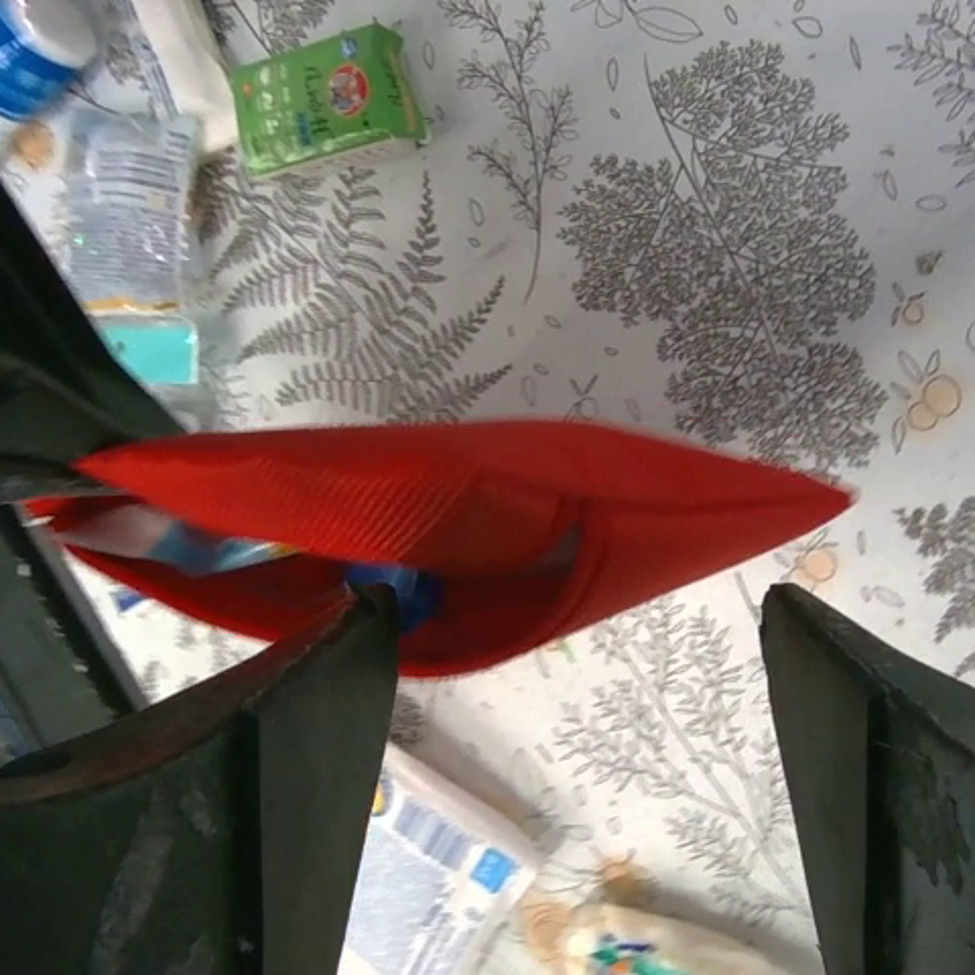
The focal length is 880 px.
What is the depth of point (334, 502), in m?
0.141
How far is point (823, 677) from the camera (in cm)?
10.9
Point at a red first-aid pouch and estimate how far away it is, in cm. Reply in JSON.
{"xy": [451, 498], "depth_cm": 13.4}
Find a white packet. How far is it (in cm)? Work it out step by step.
Pixel: (128, 151)
Opposite edges: (124, 313), (133, 116)
Apparent size = sqrt((133 - 124)^2 + (313 - 116)^2) = 197 px
True size: about 6.8 cm
Distance = focal length * true size / apparent size = 880 * 6.8 / 197 = 30.4 cm
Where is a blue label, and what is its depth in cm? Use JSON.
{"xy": [9, 80], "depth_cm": 30.4}
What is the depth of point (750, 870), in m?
0.290
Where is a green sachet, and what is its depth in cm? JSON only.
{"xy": [326, 110], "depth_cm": 27.3}
